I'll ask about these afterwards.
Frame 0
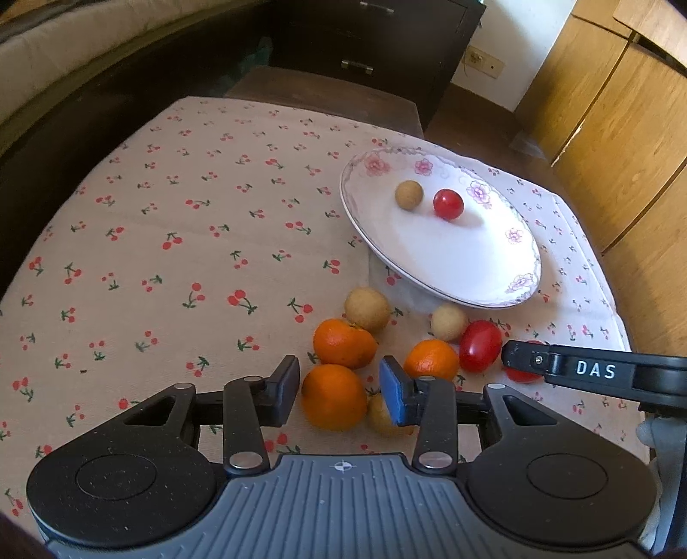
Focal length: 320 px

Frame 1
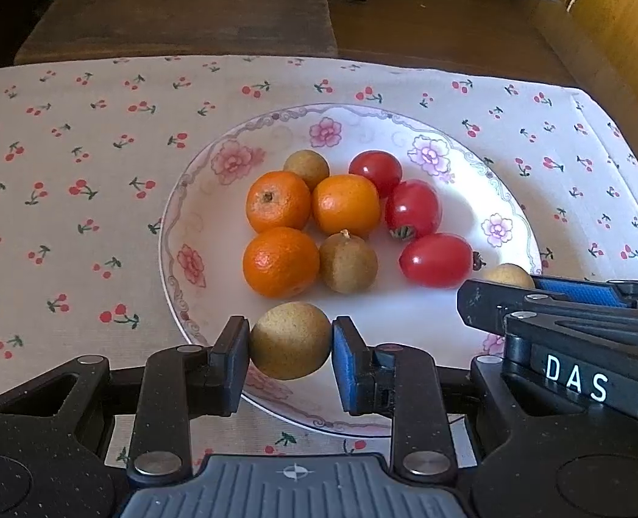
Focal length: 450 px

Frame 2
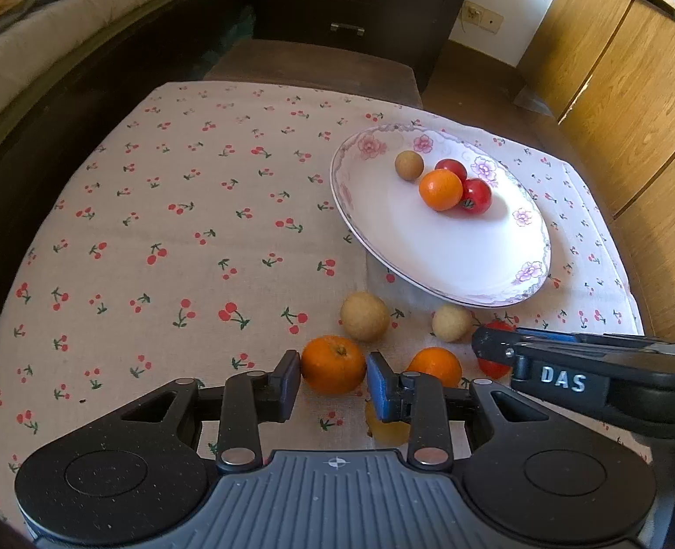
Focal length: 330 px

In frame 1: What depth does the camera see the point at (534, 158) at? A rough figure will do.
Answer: 31cm or so.
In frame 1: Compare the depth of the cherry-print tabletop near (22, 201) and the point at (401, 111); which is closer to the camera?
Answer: The cherry-print tabletop near (22, 201) is closer.
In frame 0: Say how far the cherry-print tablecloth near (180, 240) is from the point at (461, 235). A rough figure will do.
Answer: It comes to 23cm.
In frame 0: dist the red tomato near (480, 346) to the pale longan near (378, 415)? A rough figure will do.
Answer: Best guess: 8cm.
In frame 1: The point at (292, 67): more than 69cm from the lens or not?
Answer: no
